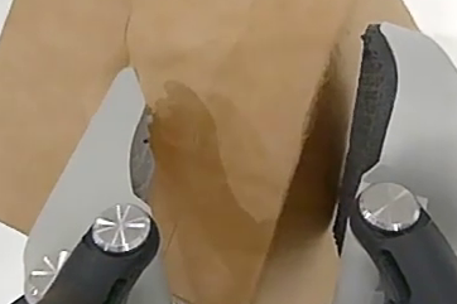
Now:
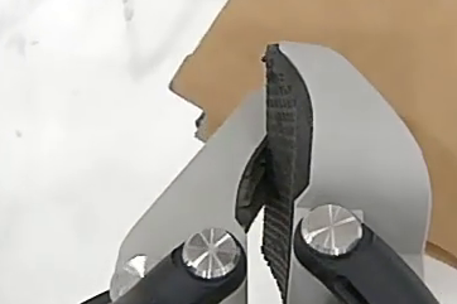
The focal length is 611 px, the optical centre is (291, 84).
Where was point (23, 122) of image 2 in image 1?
out of view
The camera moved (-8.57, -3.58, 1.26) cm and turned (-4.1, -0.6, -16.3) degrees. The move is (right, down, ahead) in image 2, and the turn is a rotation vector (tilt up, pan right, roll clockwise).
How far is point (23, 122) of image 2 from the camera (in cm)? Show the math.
Match in image 1: out of view, so can't triangulate
Estimated depth ≈ 28.8 cm
